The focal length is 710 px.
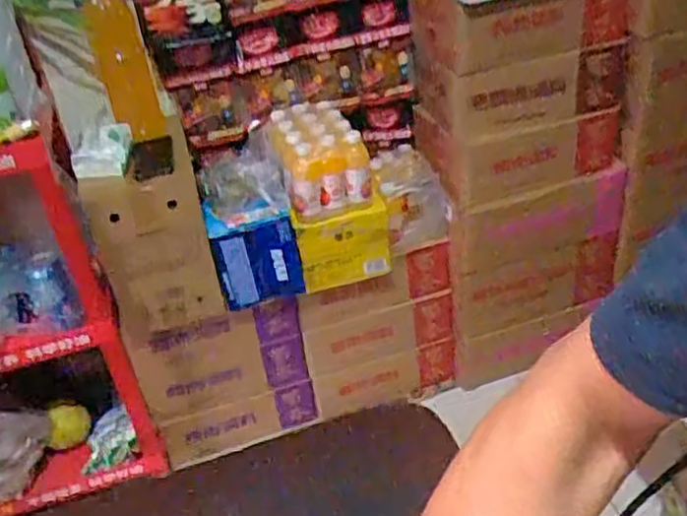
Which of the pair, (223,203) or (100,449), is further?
(100,449)

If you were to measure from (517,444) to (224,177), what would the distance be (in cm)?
105.9

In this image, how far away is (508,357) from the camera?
1817mm

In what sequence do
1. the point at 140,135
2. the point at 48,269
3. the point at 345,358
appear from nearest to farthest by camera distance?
the point at 48,269 → the point at 140,135 → the point at 345,358

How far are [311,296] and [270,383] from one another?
27.6 centimetres

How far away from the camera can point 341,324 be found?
167.0 cm

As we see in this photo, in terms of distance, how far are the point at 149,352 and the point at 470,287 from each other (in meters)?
0.753

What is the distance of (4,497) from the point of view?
1453 millimetres

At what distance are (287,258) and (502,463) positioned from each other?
3.553 feet

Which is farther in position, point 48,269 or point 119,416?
point 119,416

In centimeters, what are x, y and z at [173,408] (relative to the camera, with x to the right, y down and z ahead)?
(-39.5, 35.0, 166.2)

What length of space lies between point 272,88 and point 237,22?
14.3 cm

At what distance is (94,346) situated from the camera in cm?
148.7

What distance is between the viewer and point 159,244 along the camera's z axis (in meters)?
1.444

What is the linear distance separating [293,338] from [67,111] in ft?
2.233

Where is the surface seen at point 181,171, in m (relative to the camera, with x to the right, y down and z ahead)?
(-0.321, -0.171, 1.414)

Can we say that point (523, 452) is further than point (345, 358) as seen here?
No

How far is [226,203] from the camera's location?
1.396 metres

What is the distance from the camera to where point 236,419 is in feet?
5.808

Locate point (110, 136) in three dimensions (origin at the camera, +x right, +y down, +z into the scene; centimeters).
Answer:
(-45.3, -23.6, 138.7)

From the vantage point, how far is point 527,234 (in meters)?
1.659

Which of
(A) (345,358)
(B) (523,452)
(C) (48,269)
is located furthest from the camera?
(A) (345,358)

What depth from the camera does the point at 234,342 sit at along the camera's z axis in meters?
1.663
